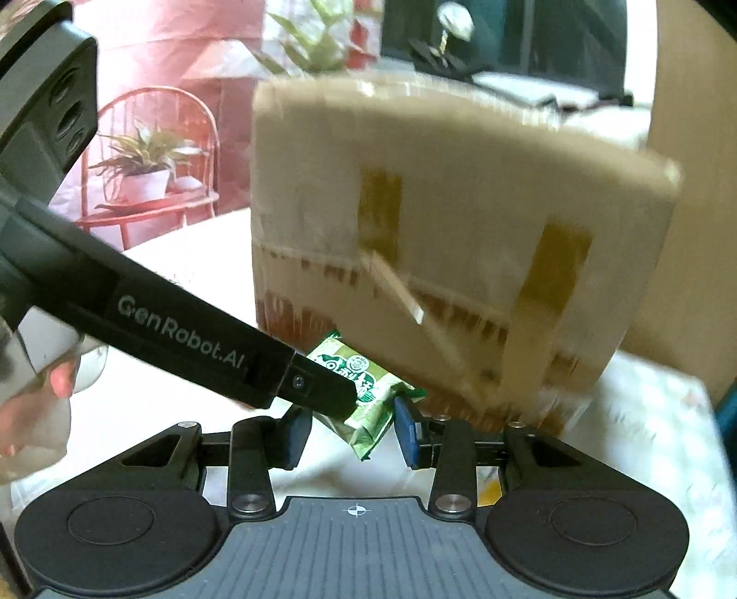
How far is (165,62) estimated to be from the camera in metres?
0.625

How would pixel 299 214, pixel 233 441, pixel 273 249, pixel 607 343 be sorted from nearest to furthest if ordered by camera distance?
pixel 233 441 → pixel 607 343 → pixel 299 214 → pixel 273 249

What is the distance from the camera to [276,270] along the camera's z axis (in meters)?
0.299

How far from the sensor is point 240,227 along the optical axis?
0.591m

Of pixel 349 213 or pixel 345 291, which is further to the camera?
pixel 345 291

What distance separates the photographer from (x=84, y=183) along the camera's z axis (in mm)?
682

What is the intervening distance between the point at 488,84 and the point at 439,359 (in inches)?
58.59

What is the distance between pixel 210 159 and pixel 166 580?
1.065 m

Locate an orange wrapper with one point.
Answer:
(488, 489)

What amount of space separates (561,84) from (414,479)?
1525 mm

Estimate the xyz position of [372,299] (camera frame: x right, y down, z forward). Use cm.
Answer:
(1.2, -1.6, 25.7)

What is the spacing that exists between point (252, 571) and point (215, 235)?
1.939 ft

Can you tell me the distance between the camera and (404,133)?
183mm

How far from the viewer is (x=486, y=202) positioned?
0.180 metres

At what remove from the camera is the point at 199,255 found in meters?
0.487

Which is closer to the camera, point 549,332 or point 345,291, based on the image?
point 549,332

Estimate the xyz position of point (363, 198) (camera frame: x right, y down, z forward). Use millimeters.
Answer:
(5, -81, 220)

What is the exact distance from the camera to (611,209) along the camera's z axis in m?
0.142
